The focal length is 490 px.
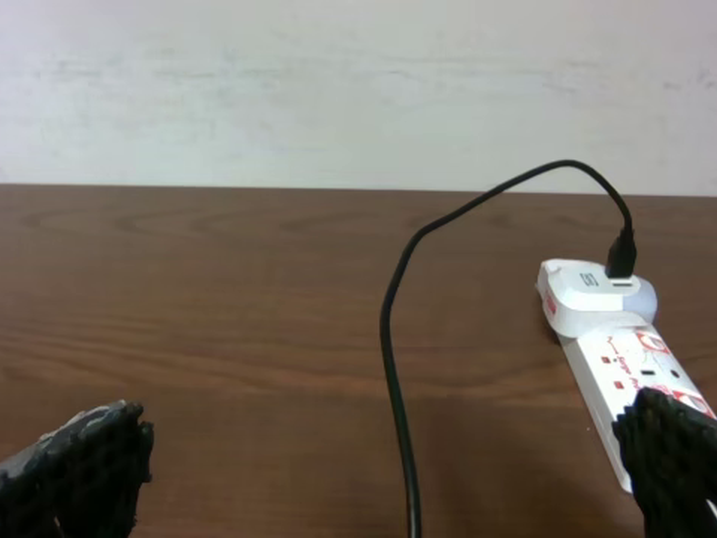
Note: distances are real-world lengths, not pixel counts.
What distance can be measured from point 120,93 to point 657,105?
624 mm

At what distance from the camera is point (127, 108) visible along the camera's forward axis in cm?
58.2

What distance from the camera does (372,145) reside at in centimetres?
58.6

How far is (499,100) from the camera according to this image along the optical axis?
1.804ft

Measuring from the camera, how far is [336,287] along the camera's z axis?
426 mm

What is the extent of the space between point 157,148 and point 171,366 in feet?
1.17

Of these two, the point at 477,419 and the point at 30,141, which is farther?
the point at 30,141

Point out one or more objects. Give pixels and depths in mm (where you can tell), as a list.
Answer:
- cable (387, 345)
- socket (629, 359): 301 mm

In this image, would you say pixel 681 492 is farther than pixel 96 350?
No

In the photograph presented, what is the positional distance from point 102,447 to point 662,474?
92 millimetres

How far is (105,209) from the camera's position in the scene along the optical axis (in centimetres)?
58.2

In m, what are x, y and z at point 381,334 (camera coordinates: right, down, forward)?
(0.017, 0.047, 0.352)

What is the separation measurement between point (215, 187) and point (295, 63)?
0.19 metres

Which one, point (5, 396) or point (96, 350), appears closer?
point (5, 396)

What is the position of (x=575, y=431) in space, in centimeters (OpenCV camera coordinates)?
(13.0, 9.7, 28.6)

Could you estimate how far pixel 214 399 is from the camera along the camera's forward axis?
32.1cm

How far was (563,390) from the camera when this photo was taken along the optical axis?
31.3 centimetres

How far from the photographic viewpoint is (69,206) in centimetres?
59.0
